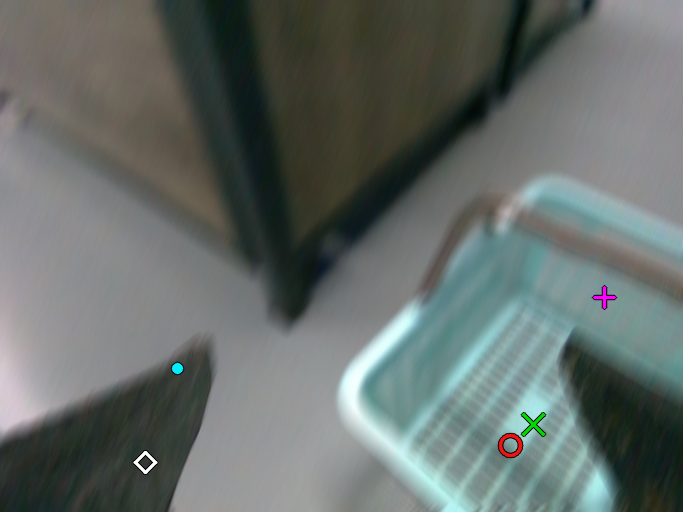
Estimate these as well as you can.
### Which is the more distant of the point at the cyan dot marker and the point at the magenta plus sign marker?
the point at the magenta plus sign marker

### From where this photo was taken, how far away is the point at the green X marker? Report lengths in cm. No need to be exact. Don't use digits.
fifty centimetres

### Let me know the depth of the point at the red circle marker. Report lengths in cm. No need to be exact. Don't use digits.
forty-nine centimetres

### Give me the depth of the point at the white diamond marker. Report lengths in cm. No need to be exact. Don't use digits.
seven centimetres

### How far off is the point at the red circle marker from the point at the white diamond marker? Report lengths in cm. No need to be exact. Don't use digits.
fifty-one centimetres

